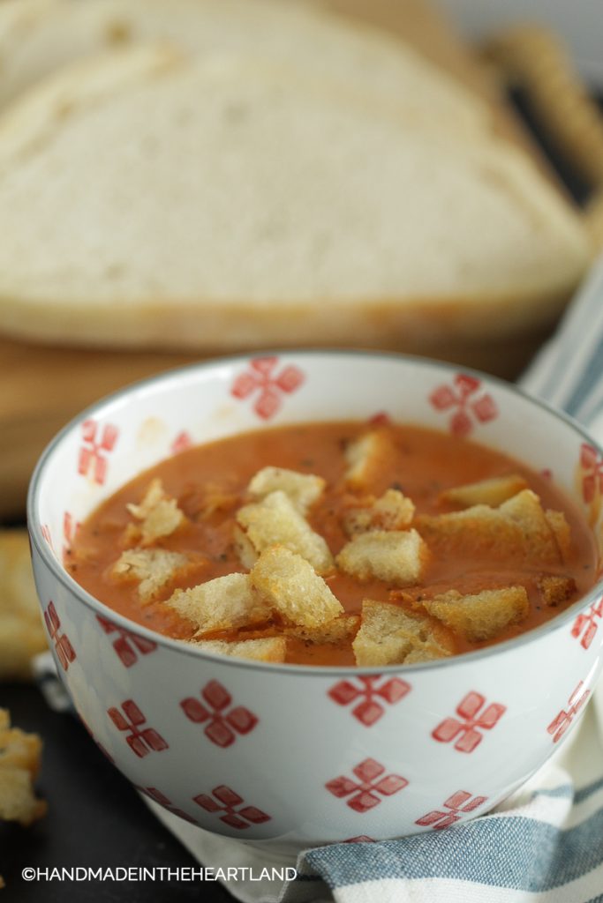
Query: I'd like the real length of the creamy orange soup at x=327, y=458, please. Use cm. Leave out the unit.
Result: 11.6
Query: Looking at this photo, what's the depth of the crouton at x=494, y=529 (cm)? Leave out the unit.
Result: 36.5
